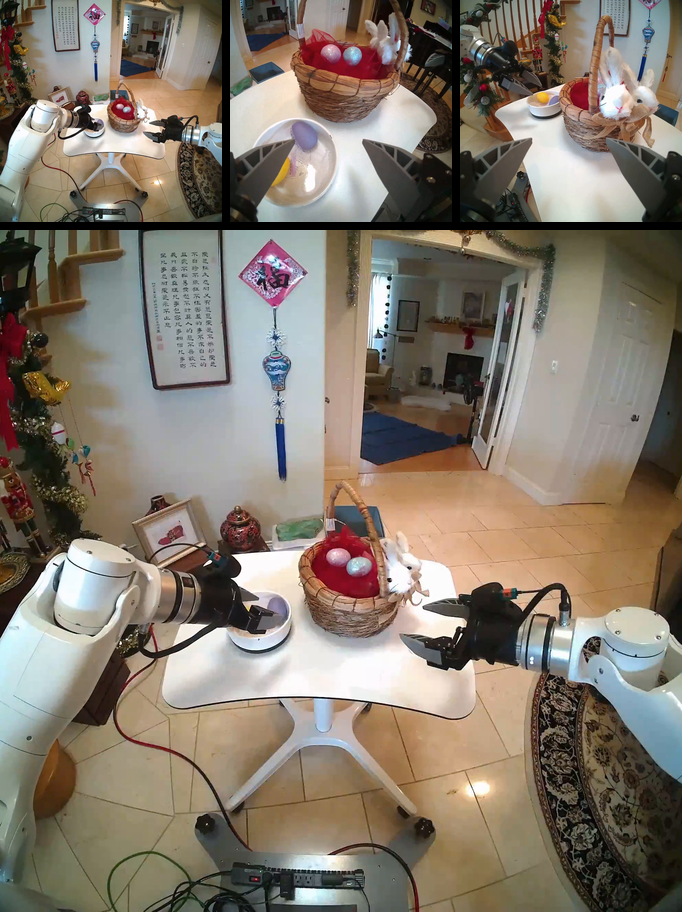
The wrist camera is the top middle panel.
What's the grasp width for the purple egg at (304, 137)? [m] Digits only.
0.038
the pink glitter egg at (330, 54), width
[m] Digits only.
0.039
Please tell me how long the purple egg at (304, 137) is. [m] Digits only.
0.055
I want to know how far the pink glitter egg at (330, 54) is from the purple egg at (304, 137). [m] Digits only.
0.159
